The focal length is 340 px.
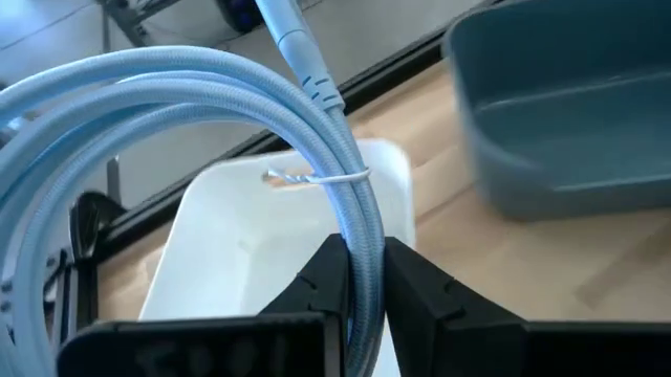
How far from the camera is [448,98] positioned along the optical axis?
0.31m

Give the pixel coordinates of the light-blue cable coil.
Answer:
(336,147)

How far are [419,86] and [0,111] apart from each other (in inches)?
12.10

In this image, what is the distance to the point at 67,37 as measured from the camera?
319.9 centimetres

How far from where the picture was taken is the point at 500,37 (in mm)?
259

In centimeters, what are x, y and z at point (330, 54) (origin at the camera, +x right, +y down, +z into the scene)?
(-4.7, -81.1, 200.6)

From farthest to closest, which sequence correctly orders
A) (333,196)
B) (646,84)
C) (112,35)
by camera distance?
1. (112,35)
2. (646,84)
3. (333,196)

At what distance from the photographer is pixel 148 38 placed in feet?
9.06

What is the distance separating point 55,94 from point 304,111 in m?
0.07

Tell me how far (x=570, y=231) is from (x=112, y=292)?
354 mm

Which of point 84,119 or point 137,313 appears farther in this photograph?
point 137,313

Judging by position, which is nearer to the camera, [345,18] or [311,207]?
[311,207]

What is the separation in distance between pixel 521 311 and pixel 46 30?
4.79m

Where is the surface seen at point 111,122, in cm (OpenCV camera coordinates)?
(-6.8, -2.1, 10.1)

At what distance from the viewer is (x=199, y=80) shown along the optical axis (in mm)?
92

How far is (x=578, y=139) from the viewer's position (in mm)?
249

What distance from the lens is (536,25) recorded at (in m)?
0.26

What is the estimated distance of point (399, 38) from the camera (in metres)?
1.92
